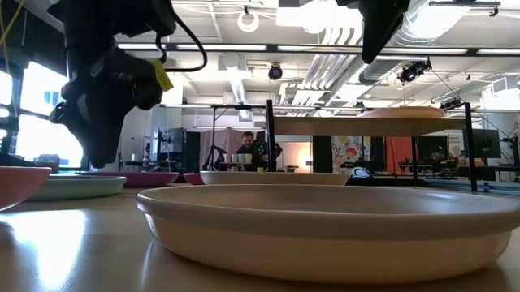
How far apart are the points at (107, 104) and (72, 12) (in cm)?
12.1
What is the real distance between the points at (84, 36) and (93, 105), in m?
0.088
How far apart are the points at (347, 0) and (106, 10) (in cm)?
36.2
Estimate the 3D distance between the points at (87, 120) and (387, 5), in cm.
41.0
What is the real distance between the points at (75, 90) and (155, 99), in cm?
9.3
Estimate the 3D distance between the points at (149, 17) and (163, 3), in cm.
3.0
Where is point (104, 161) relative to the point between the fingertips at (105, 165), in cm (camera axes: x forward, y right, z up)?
-1.5, 0.8, 0.6
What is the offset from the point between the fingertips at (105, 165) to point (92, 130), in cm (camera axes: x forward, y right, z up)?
-2.5, 0.1, 4.0
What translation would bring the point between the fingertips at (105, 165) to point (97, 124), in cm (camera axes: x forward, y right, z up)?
-2.3, 0.4, 4.6
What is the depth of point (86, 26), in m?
0.310
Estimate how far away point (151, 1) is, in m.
0.297
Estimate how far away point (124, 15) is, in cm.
30.7
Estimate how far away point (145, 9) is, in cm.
30.2
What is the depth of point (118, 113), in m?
0.309
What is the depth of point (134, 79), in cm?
27.2
